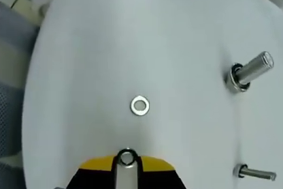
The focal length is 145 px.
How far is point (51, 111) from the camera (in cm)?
14.4
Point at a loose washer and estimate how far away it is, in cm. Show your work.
Position in the image: (139, 105)
Edges: (139, 95), (139, 115)
Span in the image = 115 - 95 = 20 px
True span ~ 2.0 cm
Depth = focal length * true span / span in the image = 145 * 2.0 / 20 = 14.5 cm
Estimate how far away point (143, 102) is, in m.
0.142
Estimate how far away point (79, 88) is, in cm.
14.9
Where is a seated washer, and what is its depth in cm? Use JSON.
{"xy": [233, 78], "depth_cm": 12.9}
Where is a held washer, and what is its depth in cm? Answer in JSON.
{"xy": [128, 158], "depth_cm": 12.7}
